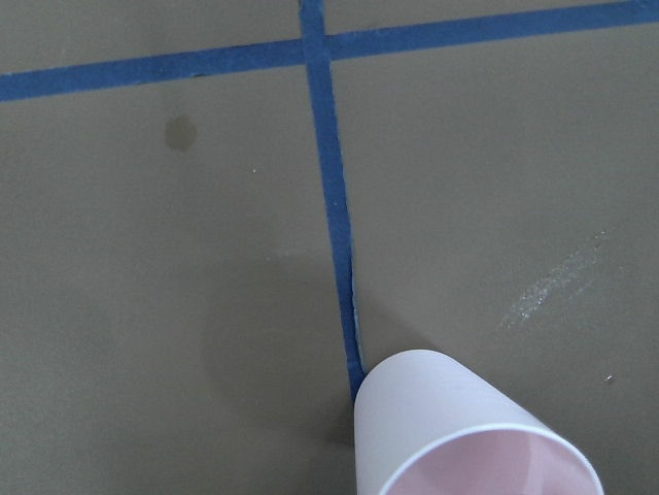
Are the camera and the surface at (224, 385) separated by more than 0.1 m?
[1] No
[2] Yes
Answer: [2]
How far is the surface at (236, 135) to the surface at (315, 23)?
[1] 0.113 m
[2] 0.013 m
[3] 0.055 m
[4] 0.027 m
Answer: [3]
Compute the depth of the surface at (315, 23) in camera coordinates.
[1] 0.108 m
[2] 0.191 m
[3] 0.337 m
[4] 0.595 m
Answer: [2]
What's the range from the camera to the surface at (206, 218)?
[1] 0.201 m
[2] 0.109 m
Answer: [1]
